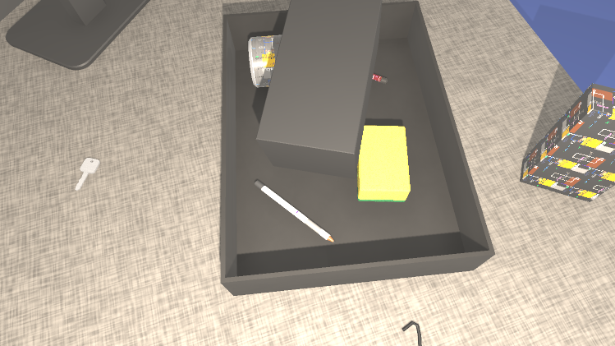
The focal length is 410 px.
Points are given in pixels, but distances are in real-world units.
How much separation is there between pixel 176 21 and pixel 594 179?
68.4 centimetres

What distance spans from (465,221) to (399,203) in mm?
87

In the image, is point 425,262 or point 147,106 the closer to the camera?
point 425,262

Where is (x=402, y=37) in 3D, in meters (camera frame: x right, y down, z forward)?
(0.161, -0.229, 0.689)

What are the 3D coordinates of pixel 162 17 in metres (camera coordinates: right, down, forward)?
(-0.255, -0.273, 0.729)

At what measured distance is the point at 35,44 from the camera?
2.275ft

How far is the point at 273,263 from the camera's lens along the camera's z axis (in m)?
0.525

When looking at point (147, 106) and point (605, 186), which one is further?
point (147, 106)

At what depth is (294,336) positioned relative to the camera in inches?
19.24

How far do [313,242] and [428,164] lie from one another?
19.8 cm

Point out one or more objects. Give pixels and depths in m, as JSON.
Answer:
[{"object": "monitor", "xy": [48, 20], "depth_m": 0.719}, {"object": "box", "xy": [322, 81], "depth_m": 0.462}, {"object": "sponge", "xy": [383, 164], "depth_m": 0.541}, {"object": "pen", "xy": [294, 211], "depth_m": 0.547}]

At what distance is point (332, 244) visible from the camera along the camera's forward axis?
53.4 cm

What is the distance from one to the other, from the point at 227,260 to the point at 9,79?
1.650 feet

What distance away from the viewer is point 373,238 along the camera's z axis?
53.5 cm

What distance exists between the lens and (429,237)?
533 mm

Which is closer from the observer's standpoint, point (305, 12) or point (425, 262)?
point (425, 262)

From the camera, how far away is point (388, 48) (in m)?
0.681

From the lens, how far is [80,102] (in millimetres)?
650
